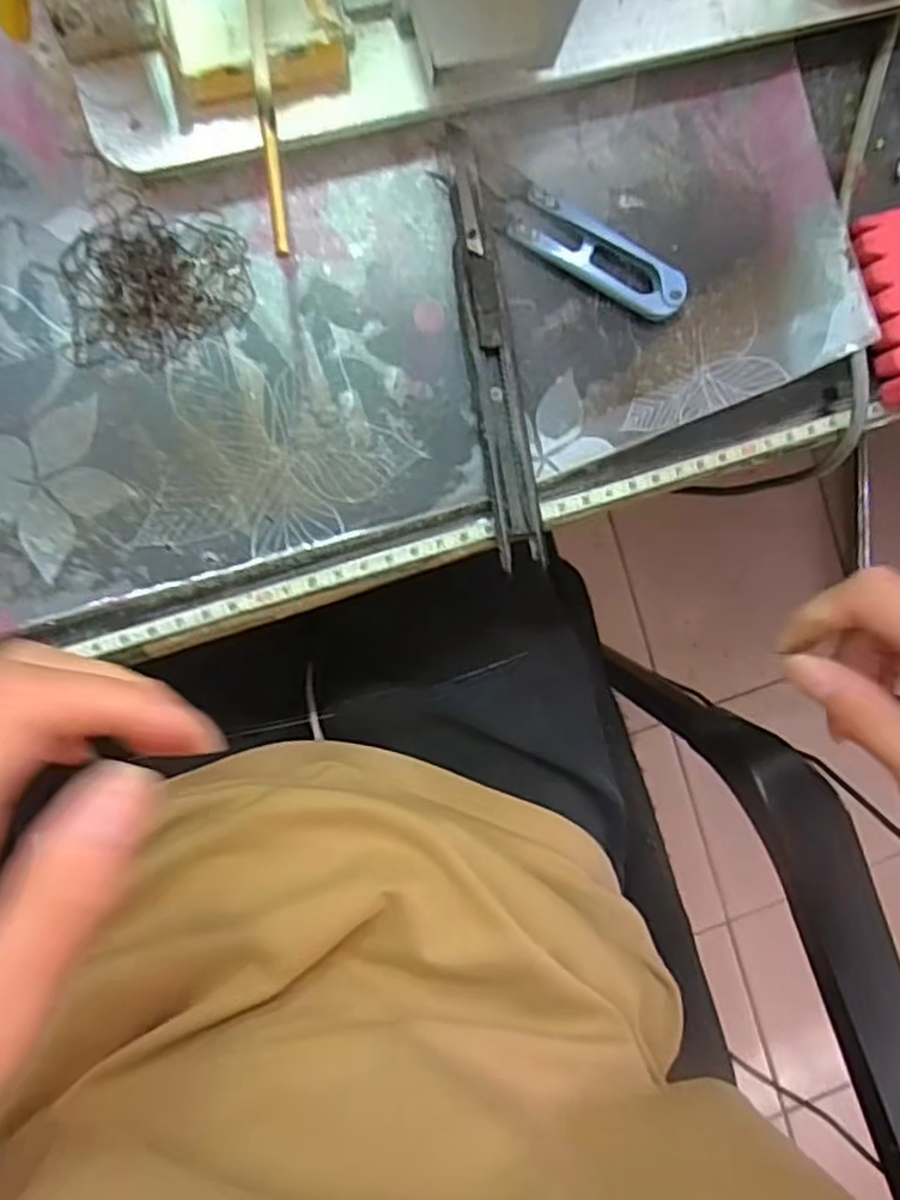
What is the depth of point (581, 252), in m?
0.275
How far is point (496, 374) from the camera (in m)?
0.269
